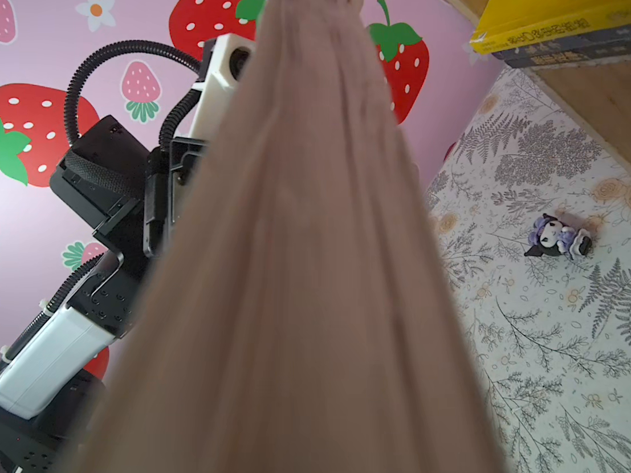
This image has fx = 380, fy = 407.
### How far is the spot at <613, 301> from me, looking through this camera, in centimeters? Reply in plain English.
Close to 37.2 centimetres.

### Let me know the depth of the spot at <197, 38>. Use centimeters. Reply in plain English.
That's 65.5 centimetres.

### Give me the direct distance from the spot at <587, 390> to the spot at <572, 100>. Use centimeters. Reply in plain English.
23.7 centimetres

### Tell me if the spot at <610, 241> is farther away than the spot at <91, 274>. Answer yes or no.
yes

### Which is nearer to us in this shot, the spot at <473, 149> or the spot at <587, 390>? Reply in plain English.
the spot at <587, 390>

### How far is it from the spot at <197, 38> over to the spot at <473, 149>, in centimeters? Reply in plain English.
That's roughly 52.5 centimetres.

